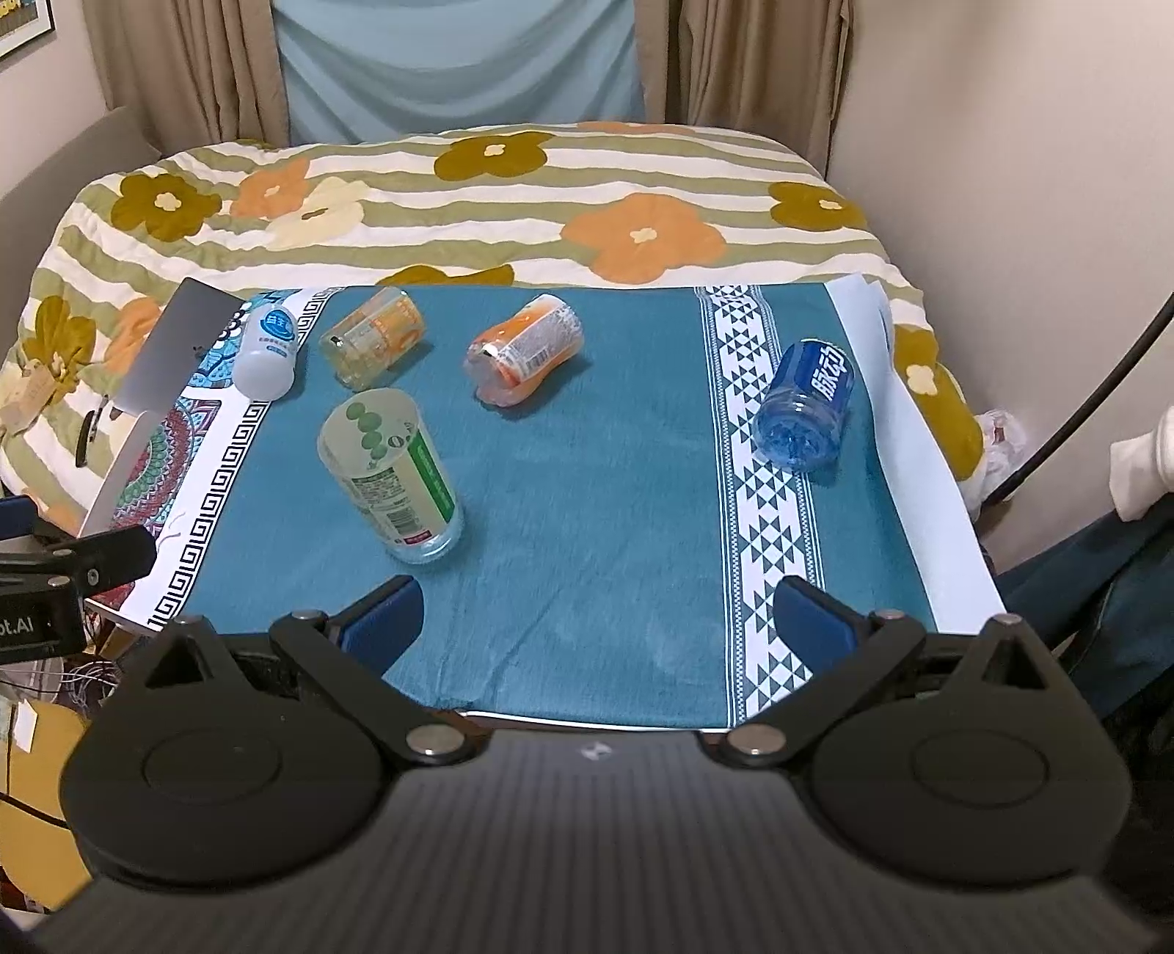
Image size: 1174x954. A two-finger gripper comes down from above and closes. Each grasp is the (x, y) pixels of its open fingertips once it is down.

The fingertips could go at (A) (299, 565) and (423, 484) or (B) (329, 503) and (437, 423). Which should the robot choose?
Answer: B

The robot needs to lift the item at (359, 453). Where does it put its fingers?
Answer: [[324, 498], [445, 432]]

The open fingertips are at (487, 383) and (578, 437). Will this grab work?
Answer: No

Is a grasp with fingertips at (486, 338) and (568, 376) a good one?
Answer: Yes

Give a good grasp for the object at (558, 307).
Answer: [[461, 357], [527, 407]]

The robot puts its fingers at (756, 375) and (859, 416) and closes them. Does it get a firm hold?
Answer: Yes

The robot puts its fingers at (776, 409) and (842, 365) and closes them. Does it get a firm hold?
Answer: No

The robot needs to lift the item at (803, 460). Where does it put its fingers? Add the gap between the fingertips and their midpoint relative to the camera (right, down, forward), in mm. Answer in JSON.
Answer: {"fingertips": [[754, 386], [853, 423]], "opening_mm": 82, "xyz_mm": [160, -34, 392]}

